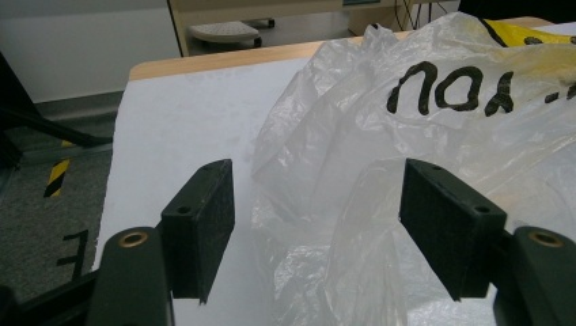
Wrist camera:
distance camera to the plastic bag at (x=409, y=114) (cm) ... 18.8
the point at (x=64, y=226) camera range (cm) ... 94.6
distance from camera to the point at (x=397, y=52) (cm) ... 18.7
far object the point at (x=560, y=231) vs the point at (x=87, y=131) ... point at (x=87, y=131)
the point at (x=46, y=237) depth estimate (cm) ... 91.7
